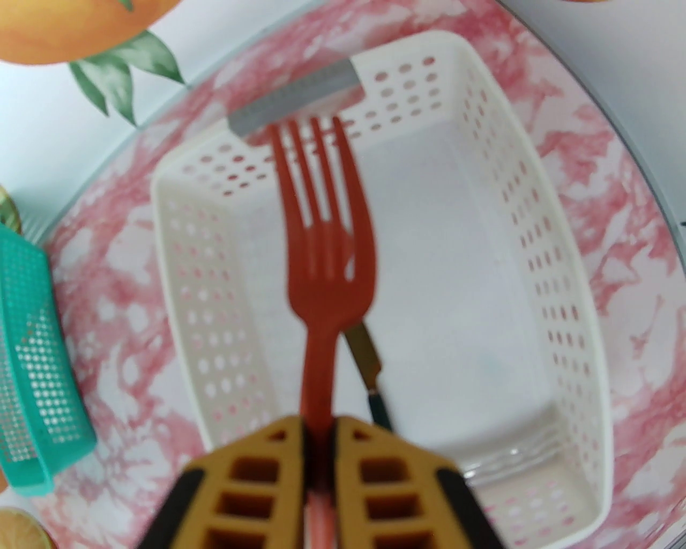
Looking at the white basket at pixel (567, 279) and the knife at pixel (366, 356), the camera sits closer to the white basket.
Comparing how far the orange fork at pixel (323, 267) and the spot at (221, 251) are from the camera, the farther is the spot at (221, 251).
Of the spot at (412, 243) and the spot at (101, 234), the shallower in depth is the spot at (412, 243).
